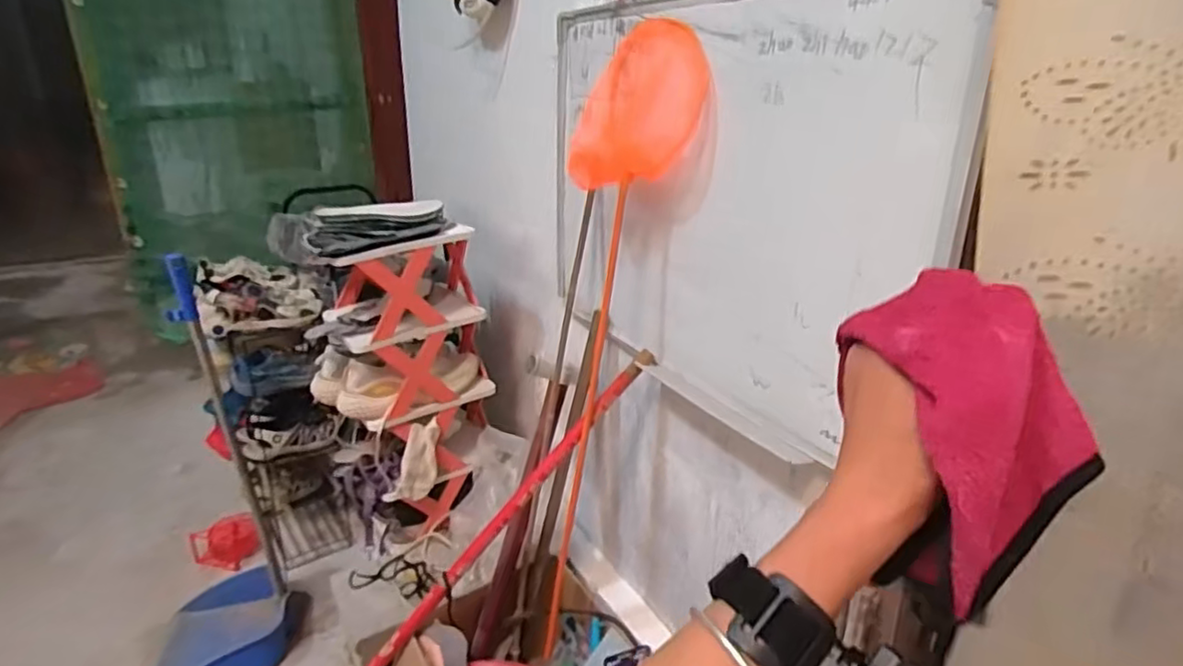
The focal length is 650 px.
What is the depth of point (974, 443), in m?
0.260
